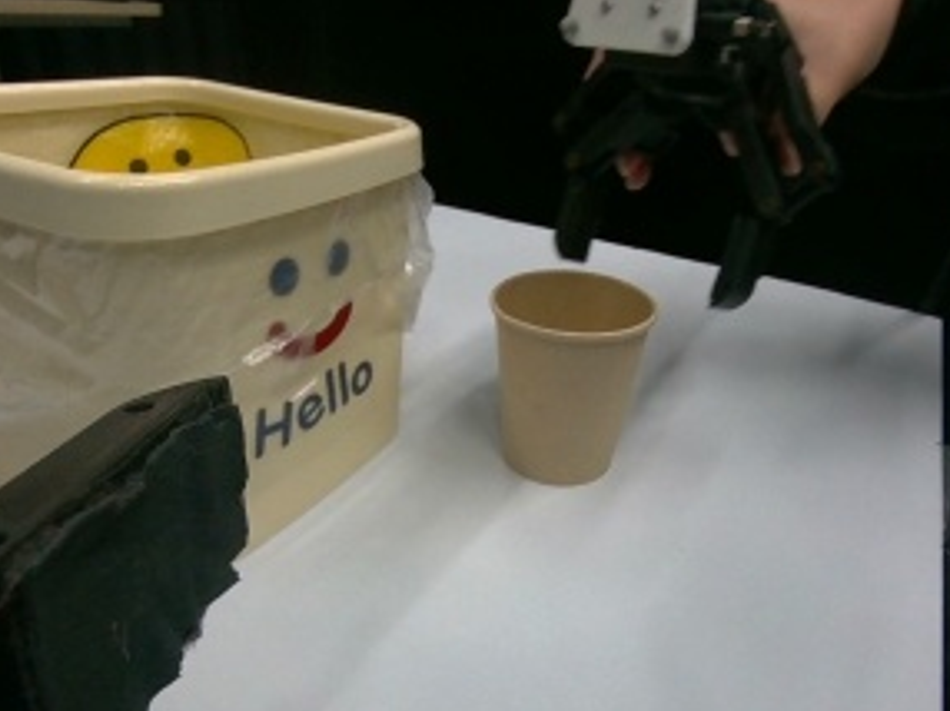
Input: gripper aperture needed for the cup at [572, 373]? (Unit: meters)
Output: The cup at [572, 373] is roughly 0.058 m across.
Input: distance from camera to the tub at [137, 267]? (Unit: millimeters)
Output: The distance between the lens and the tub at [137, 267] is 208 mm.
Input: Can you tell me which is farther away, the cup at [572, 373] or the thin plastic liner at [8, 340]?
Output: In terms of distance to the camera, between the cup at [572, 373] and the thin plastic liner at [8, 340] the larger belongs to the cup.
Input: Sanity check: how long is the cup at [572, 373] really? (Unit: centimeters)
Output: From one end to the other, the cup at [572, 373] is roughly 10.1 cm.
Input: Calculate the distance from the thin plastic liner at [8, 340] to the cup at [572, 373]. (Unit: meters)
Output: The vector from the thin plastic liner at [8, 340] to the cup at [572, 373] has a length of 0.199 m.
